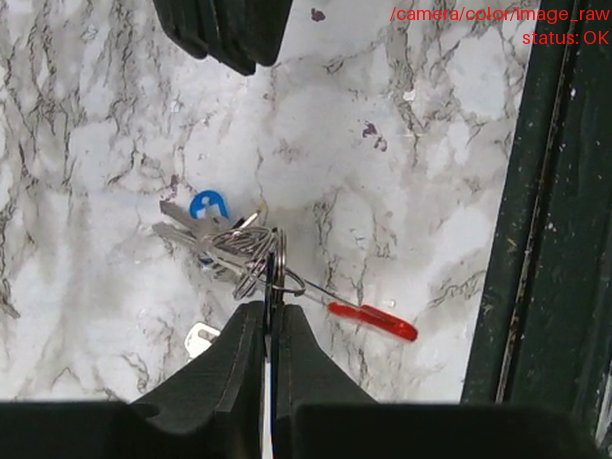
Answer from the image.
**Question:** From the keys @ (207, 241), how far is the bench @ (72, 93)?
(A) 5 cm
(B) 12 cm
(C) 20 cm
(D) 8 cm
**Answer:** (B)

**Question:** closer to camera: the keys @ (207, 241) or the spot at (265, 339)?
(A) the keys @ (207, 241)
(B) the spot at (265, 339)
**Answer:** (B)

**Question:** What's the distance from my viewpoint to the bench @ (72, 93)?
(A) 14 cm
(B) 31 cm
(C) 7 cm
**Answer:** (B)

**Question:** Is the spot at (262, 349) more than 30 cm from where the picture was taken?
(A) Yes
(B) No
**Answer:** (B)

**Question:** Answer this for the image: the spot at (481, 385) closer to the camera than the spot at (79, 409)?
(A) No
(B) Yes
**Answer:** (A)

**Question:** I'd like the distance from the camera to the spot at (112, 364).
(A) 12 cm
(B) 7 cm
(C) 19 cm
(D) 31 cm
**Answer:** (D)

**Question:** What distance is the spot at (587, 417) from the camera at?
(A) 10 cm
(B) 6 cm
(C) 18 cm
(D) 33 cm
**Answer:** (D)

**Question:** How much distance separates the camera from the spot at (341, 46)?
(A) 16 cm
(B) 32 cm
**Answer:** (B)

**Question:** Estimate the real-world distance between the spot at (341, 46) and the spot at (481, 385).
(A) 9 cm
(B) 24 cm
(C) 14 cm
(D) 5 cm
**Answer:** (B)

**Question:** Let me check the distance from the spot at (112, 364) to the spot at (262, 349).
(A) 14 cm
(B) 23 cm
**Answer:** (B)

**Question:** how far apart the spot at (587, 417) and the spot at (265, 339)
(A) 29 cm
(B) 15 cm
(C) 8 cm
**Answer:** (A)

